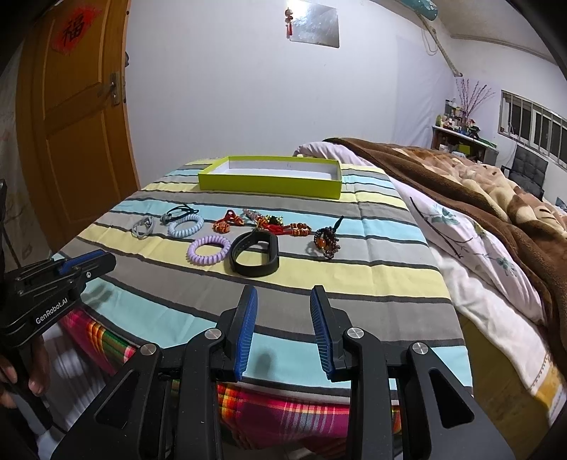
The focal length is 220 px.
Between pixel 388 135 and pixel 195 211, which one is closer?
pixel 195 211

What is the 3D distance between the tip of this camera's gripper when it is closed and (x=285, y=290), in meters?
0.08

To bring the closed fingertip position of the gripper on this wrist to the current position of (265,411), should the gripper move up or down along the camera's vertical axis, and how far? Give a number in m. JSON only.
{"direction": "down", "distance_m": 0.079}

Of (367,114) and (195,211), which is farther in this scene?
(367,114)

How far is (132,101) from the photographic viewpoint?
3.119 feet

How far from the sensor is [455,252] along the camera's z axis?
1.265 feet

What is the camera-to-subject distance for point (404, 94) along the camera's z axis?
148.2 cm

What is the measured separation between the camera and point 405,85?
4.689 feet

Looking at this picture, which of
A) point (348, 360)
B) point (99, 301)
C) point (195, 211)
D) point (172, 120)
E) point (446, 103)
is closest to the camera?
point (348, 360)

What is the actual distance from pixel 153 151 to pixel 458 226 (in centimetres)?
161.2

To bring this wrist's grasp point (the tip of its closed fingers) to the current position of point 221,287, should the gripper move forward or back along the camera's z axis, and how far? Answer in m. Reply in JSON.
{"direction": "forward", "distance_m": 0.078}

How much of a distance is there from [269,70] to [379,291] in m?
1.51

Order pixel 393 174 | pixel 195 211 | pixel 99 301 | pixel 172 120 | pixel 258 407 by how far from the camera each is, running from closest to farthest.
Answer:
pixel 258 407 → pixel 99 301 → pixel 195 211 → pixel 393 174 → pixel 172 120

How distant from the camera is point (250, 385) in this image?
0.12 meters

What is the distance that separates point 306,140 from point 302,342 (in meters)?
1.58

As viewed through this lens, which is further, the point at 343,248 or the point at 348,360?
the point at 343,248

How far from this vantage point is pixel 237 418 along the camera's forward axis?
106mm

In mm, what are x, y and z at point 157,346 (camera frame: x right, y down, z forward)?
(-49, 43, 68)

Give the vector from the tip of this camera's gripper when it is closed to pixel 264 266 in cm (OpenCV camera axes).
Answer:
(-1.9, -0.7, 8.7)

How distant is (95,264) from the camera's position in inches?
5.61

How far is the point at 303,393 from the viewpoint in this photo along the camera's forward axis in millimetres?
117

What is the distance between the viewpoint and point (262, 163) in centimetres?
51.9

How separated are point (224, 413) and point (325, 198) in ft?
1.14

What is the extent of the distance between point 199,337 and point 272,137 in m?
1.53

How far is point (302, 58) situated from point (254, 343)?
1.67m

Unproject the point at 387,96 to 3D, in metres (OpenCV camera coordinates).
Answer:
(0.924, -1.248, 1.457)

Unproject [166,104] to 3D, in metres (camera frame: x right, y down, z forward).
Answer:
(-0.742, -0.855, 1.058)
